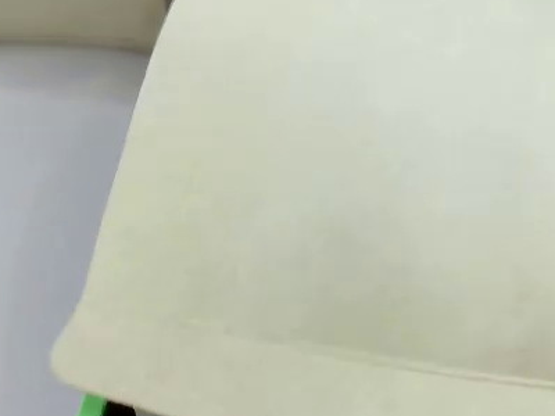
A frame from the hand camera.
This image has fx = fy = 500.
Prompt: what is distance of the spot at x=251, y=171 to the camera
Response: 13.0 cm

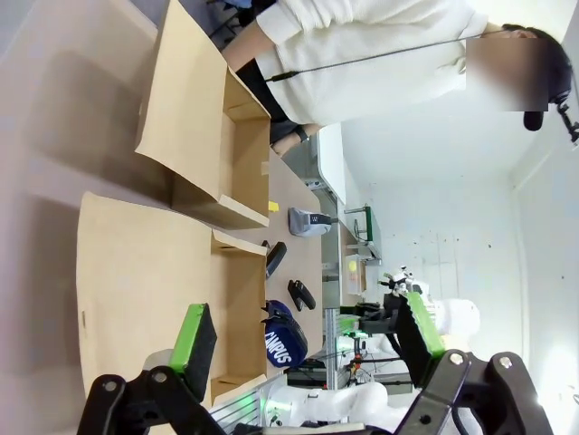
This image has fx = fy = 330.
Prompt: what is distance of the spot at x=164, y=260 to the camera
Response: 33.9 cm

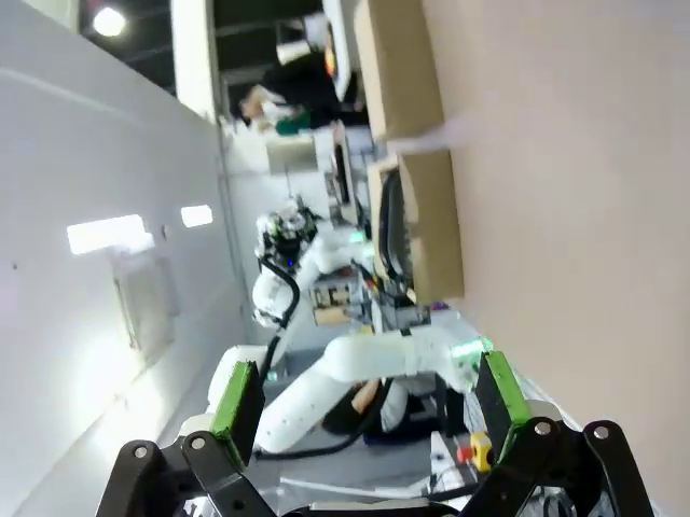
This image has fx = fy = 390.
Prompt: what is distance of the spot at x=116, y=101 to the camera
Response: 262.6 cm

